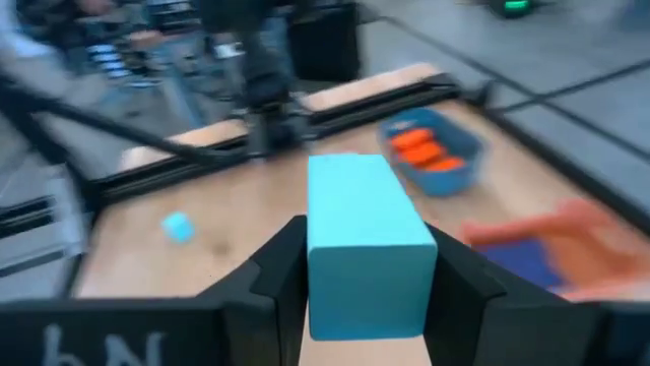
Tell me the depth offset from the mint-green block at (363,242) to pixel (12,193).
A: 137 inches
B: 54 inches
C: 218 inches
D: 85 inches

D

What is the depth value of pixel (563,35)?
A: 107 inches
B: 489 inches
C: 50 inches
D: 229 inches

A

how far is it pixel (414,105) to pixel (143,271)
A: 22 inches
B: 46 inches
C: 97 inches

A

the depth at pixel (143,271)?
A: 32 inches
B: 19 inches

B

Pixel (144,174) and pixel (106,259): which is further from the camera?
A: pixel (144,174)
B: pixel (106,259)

A

Find the distance between pixel (563,35) and pixel (360,248).
A: 85 inches
B: 140 inches

B

From the viewpoint of this shot, is pixel (414,105) under 45 inches away?
A: No
B: Yes

B

Measure the straight-line distance from pixel (106,259) to the mint-green block at (363,242).
A: 22 inches
B: 105 inches
C: 48 inches

A

